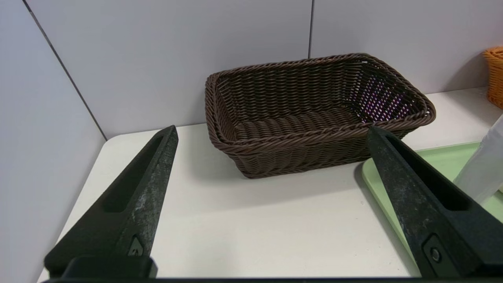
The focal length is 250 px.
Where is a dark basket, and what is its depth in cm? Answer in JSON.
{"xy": [294, 110], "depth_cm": 48.0}
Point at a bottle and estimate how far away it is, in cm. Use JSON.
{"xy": [479, 179], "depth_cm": 27.7}
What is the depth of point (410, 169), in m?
0.088
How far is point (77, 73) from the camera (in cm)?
41.1
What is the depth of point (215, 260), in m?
0.297
